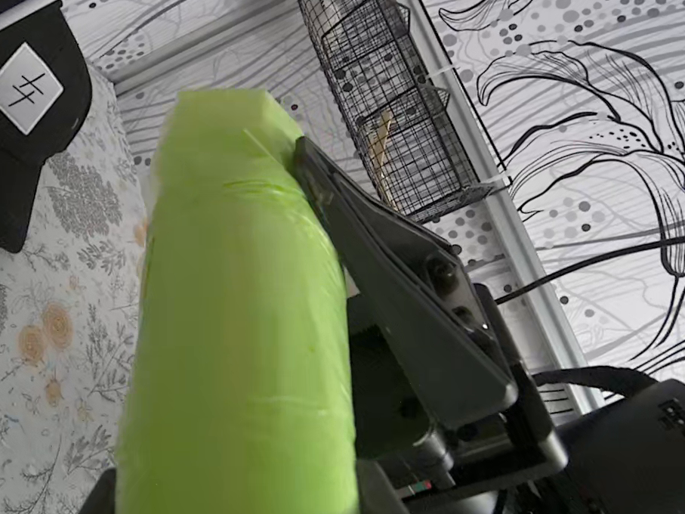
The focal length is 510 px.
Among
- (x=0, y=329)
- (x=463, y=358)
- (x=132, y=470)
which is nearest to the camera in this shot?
(x=132, y=470)

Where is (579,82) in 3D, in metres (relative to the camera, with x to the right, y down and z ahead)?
(0.301, -0.219, 0.731)

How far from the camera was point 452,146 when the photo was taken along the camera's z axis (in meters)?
0.691

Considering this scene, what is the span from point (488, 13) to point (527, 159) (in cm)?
20.0

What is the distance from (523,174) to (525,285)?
13.5 cm

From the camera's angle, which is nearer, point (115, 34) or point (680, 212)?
point (115, 34)

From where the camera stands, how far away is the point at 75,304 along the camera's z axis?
44.2cm

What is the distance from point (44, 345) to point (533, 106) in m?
0.655

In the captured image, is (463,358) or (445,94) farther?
(445,94)

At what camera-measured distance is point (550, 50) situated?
0.735 m

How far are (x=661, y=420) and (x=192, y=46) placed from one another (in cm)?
72.6

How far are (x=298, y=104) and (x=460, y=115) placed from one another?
0.744 feet

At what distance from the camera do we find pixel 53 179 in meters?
0.460

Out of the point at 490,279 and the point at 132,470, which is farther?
the point at 490,279

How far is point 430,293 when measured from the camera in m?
0.151

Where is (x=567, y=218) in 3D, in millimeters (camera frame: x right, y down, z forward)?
(276, -52, 727)

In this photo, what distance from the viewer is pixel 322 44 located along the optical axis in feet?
2.296

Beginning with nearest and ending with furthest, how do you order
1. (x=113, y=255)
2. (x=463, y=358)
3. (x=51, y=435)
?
(x=463, y=358), (x=51, y=435), (x=113, y=255)

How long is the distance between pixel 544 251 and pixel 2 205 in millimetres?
636

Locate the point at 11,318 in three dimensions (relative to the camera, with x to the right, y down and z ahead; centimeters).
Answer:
(-24.9, 4.6, 34.9)

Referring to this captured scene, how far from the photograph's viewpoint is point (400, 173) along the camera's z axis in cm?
69.2

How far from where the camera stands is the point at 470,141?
71.1 centimetres

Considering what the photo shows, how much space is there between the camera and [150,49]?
712 millimetres
